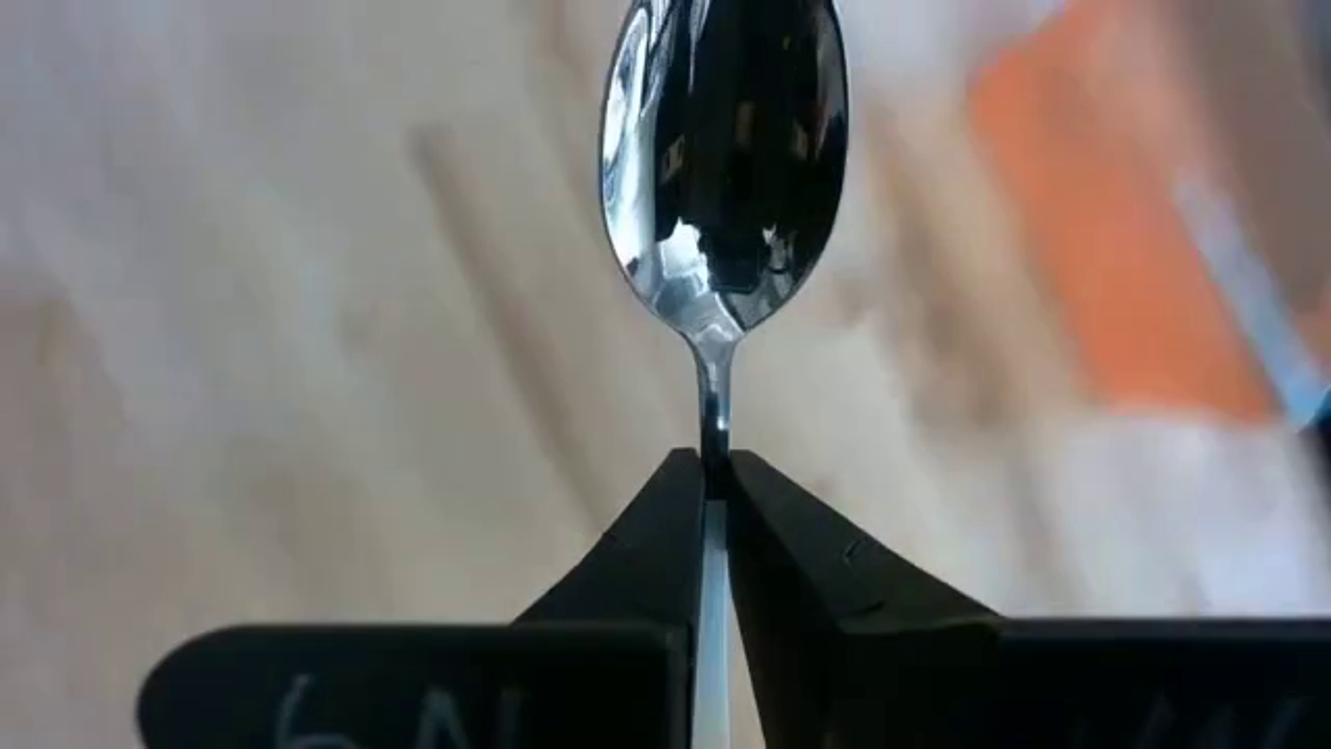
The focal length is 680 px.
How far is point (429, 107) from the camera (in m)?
0.192
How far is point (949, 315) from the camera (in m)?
0.270
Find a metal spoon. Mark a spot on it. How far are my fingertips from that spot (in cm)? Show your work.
Where the fingertips would meet: at (727, 483), depth ≈ 10.9 cm
Metal spoon: at (722, 125), depth ≈ 9.7 cm
Forward = object depth − fingertip depth = 9.7 − 10.9 = -1.2 cm
Right of the fingertips ≈ -0.2 cm
Down from the fingertips ≈ -5.3 cm
Distance = √(forward² + right² + down²) = √((-1.2)² + (-0.2)² + (-5.3)²) = 5.4 cm
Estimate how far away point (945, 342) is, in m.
0.268
